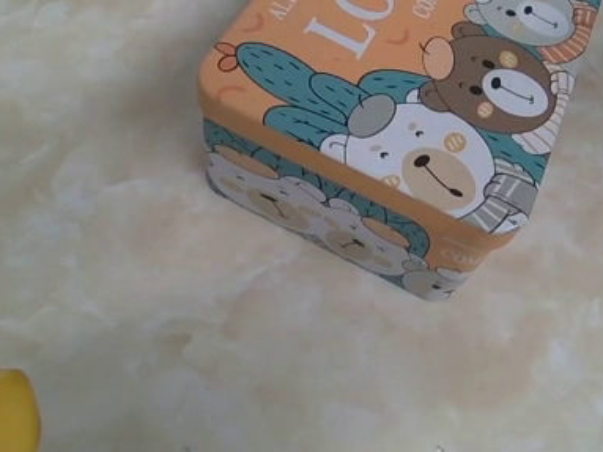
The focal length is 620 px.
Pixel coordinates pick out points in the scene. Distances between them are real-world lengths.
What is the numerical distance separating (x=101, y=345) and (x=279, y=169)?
0.319 feet

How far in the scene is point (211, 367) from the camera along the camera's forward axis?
24.8cm

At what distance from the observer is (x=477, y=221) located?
204 mm

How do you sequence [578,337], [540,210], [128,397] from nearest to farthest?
[128,397], [578,337], [540,210]

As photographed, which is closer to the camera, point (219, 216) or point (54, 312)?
point (54, 312)

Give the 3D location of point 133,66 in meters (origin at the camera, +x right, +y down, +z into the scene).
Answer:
(-0.084, -0.079, 0.309)

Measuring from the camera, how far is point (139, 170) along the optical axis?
0.929ft

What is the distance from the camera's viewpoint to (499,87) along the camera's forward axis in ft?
0.763

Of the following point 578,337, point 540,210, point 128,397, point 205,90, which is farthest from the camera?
point 540,210

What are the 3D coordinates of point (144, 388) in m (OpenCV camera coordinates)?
(-0.059, 0.061, 0.242)

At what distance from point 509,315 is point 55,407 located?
18.6 cm

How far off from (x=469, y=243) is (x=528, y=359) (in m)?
0.079

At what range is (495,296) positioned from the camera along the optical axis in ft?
0.897

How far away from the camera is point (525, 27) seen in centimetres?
25.0

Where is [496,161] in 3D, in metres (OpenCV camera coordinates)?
(0.070, -0.023, 0.216)

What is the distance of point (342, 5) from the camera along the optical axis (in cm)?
24.3

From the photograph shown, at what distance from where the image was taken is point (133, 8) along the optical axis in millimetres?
326

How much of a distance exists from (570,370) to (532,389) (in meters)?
0.020

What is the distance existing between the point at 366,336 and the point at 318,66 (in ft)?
0.365

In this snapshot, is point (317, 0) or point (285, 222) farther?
point (285, 222)

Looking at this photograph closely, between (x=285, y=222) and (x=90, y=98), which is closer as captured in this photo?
(x=285, y=222)

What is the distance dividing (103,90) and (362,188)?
153 mm

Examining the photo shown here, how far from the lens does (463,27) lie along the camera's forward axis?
24.6cm
